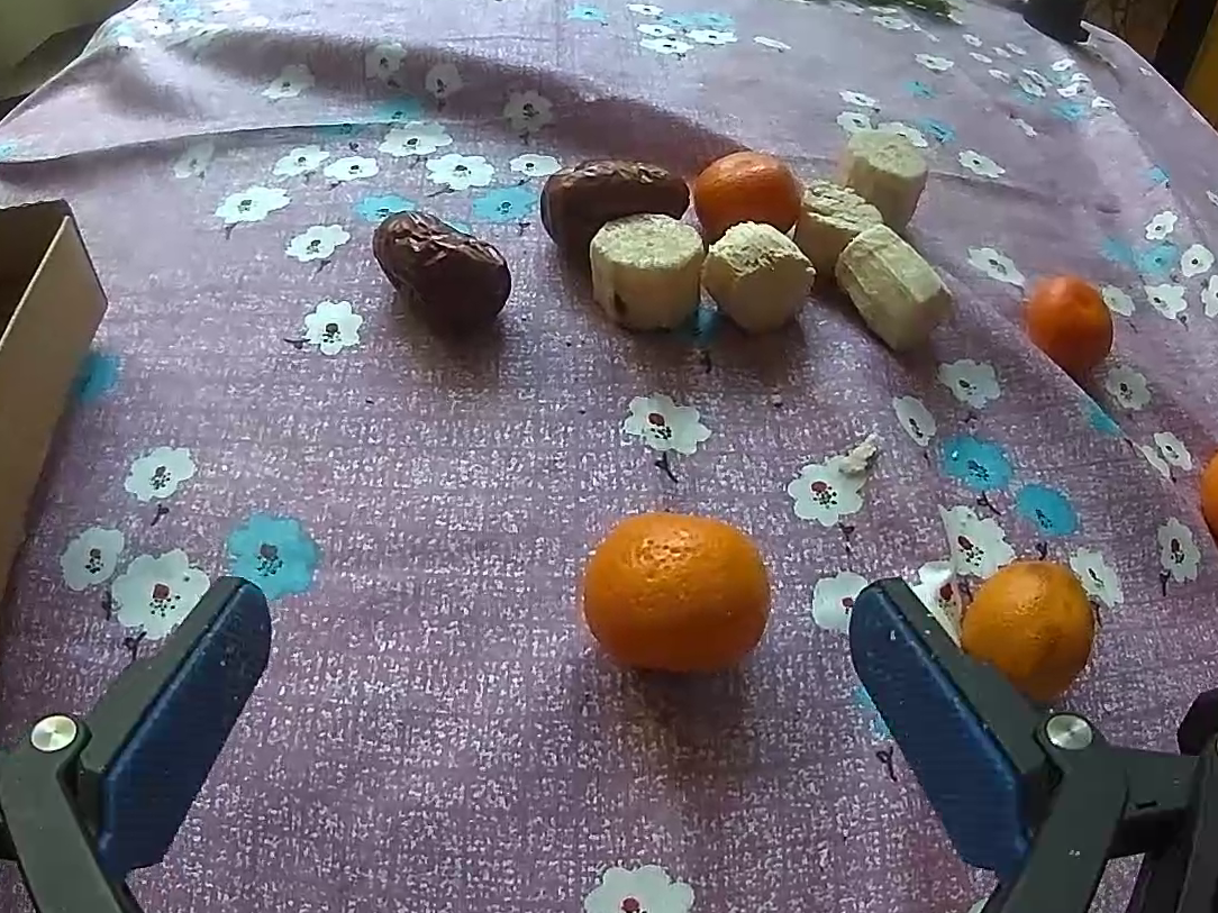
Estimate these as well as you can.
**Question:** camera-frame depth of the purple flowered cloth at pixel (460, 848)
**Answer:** ~11.0 centimeters

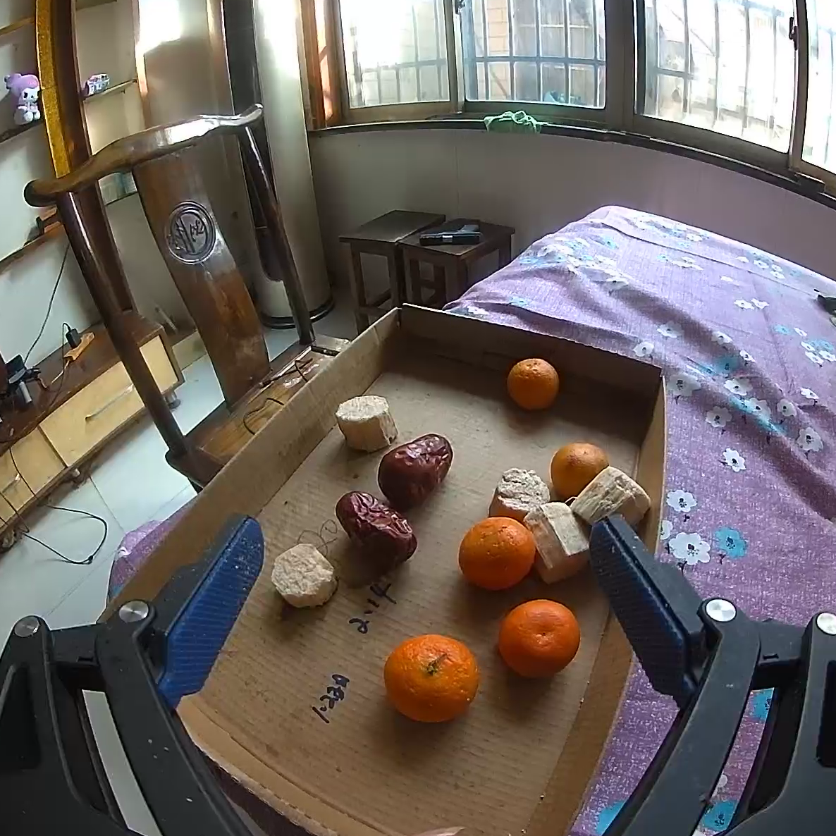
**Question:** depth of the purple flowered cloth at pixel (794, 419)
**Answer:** ~26.4 centimeters

